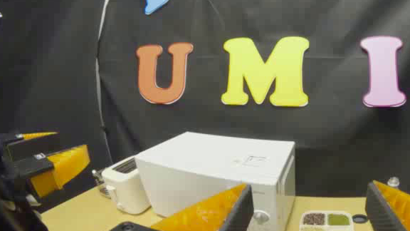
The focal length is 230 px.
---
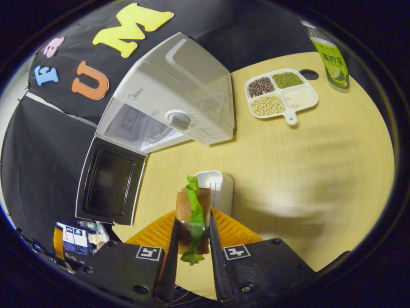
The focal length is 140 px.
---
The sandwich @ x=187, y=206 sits 12.1 centimeters from the camera.
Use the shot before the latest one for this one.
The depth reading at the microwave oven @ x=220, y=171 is 54.3 centimeters.
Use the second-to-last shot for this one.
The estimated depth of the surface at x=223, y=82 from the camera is 93.2 centimeters.
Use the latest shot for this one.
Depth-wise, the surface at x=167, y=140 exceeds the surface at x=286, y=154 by 20.1 centimeters.
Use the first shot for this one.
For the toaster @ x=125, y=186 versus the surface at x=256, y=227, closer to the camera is the surface at x=256, y=227.
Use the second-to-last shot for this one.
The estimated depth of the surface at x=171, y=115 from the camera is 108.7 centimeters.
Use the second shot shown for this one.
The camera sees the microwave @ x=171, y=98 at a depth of 17.5 centimeters.
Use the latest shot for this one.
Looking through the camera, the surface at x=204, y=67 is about 24.7 centimeters away.
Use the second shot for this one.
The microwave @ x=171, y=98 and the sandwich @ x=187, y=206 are 15.7 centimeters apart.
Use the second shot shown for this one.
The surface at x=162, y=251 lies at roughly 5.9 centimeters from the camera.
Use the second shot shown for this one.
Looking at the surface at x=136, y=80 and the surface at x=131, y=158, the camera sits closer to the surface at x=136, y=80.
